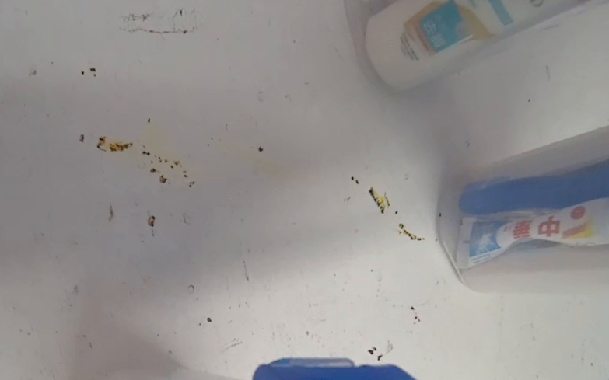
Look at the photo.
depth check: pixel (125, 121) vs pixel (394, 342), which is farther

pixel (394, 342)

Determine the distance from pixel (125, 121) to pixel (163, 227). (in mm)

46

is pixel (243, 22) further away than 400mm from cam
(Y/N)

N

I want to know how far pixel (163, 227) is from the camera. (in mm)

233

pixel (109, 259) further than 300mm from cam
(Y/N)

N

